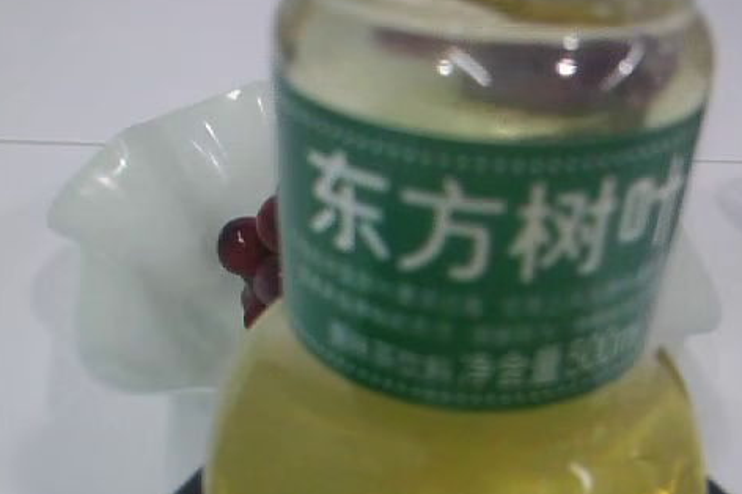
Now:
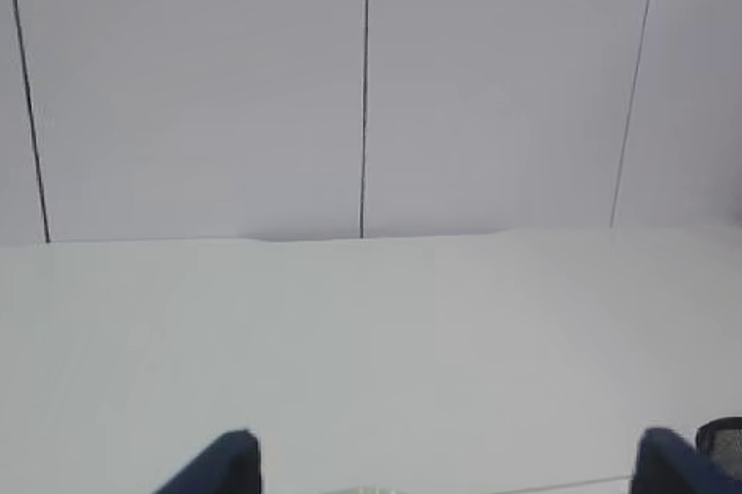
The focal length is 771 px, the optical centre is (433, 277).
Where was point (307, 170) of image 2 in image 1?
out of view
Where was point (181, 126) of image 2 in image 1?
out of view
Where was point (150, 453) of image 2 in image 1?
[136, 61]
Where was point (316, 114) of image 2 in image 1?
out of view
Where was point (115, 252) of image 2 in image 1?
out of view
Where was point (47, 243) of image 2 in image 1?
out of view
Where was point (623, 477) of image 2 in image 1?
[737, 160]
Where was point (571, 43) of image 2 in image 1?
out of view
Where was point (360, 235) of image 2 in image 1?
out of view
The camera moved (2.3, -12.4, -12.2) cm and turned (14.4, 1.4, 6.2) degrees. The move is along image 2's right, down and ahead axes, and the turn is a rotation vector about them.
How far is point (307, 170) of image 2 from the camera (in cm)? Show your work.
Match in image 1: out of view, so can't triangulate
Depth by eye ≈ 101.9 cm
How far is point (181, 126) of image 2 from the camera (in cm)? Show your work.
Match in image 1: out of view, so can't triangulate
Depth by eye ≈ 96.1 cm
